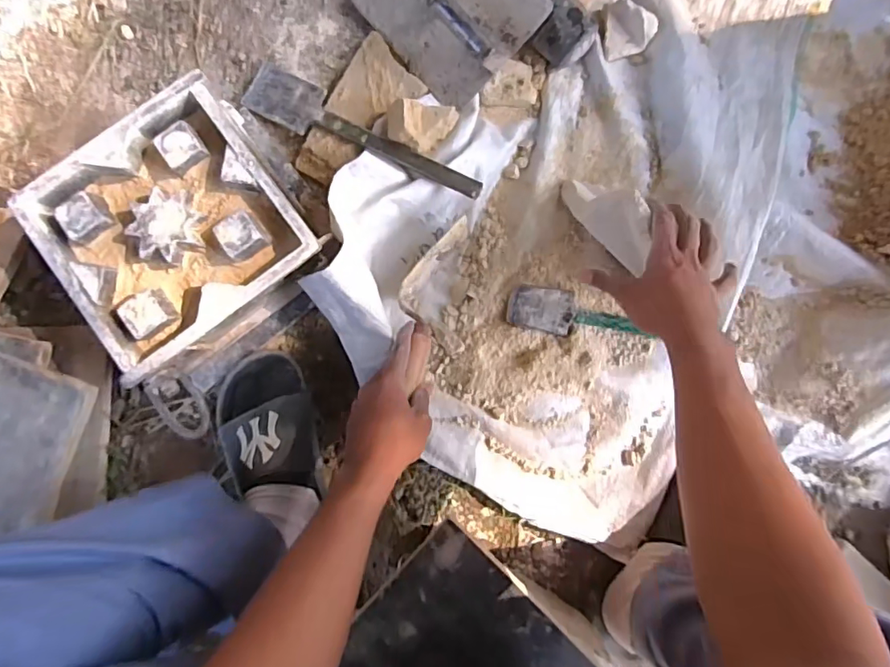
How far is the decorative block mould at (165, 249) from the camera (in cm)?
54.8
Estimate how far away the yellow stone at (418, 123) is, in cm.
61.6
